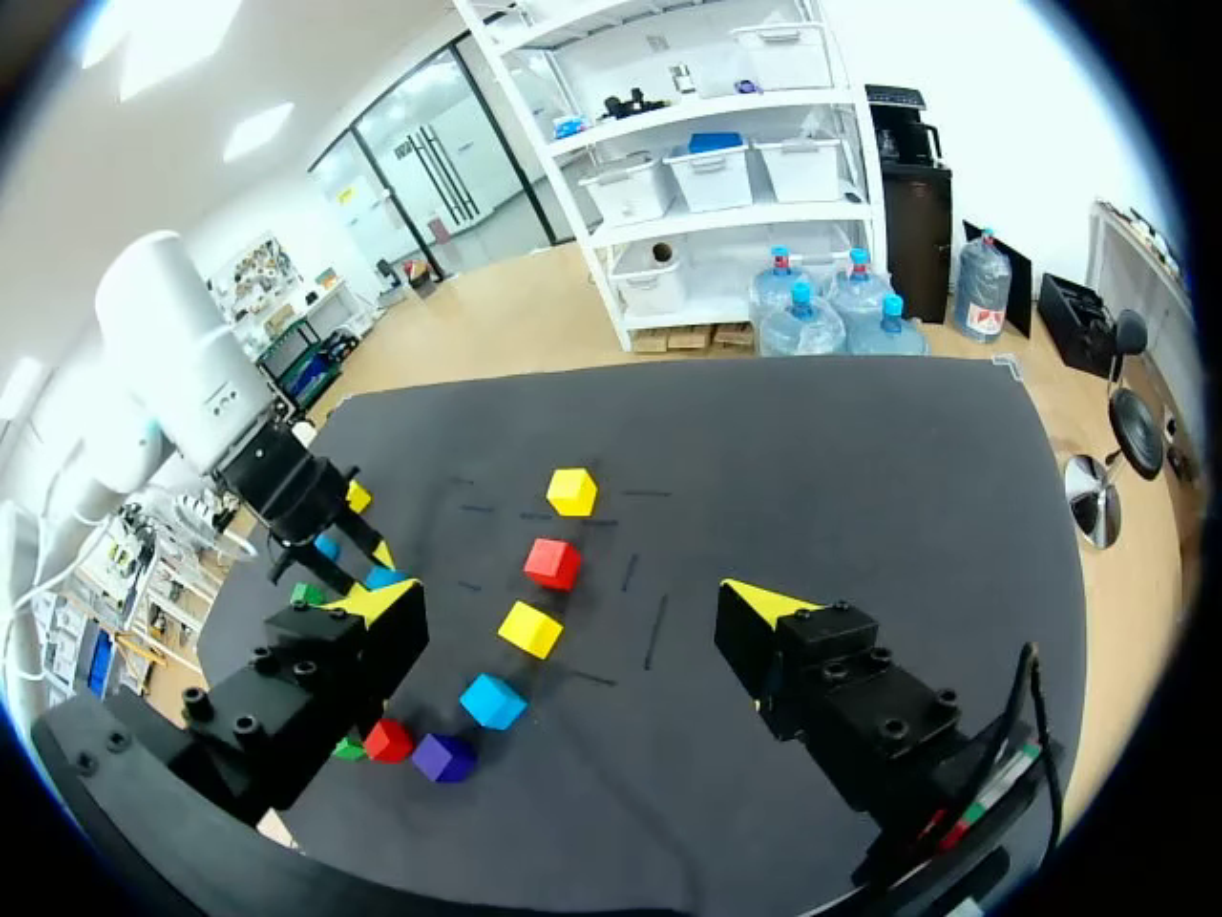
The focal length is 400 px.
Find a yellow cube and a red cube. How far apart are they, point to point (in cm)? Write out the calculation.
Yellow cube: at (527, 629), depth ≈ 26.6 cm
Red cube: at (554, 562), depth ≈ 29.7 cm
Offset across the image ≈ 4.6 cm
Depth offset = 29.7 − 26.6 = 3.1 cm
Distance = √(offset across the image² + depth offset²) = √(4.6² + 3.1²) = 5.5 cm
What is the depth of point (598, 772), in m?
0.20
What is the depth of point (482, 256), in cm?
403.6
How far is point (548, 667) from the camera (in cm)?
26.9
